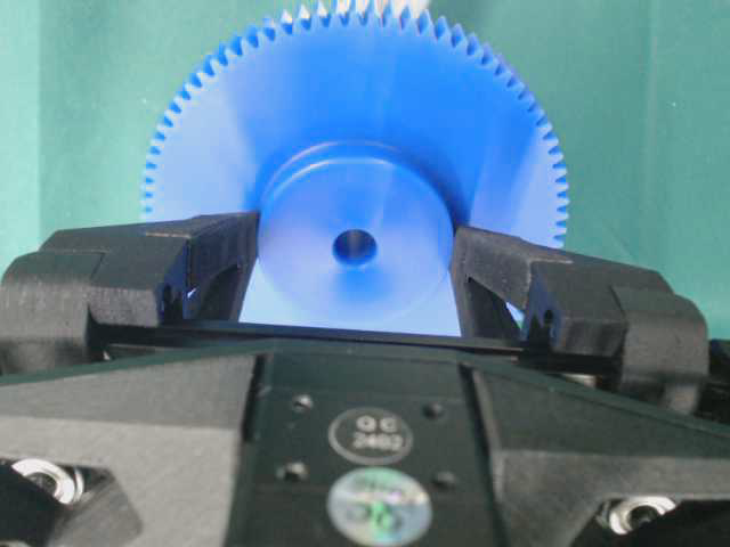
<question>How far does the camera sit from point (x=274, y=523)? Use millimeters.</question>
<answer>Around 72 mm.</answer>
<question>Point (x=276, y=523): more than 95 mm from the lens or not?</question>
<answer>No.</answer>
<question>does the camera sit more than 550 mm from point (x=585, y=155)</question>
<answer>No.</answer>
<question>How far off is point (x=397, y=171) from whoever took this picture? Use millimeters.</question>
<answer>Its depth is about 173 mm.</answer>
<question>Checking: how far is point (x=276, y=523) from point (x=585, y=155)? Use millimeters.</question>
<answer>It comes to 263 mm.</answer>
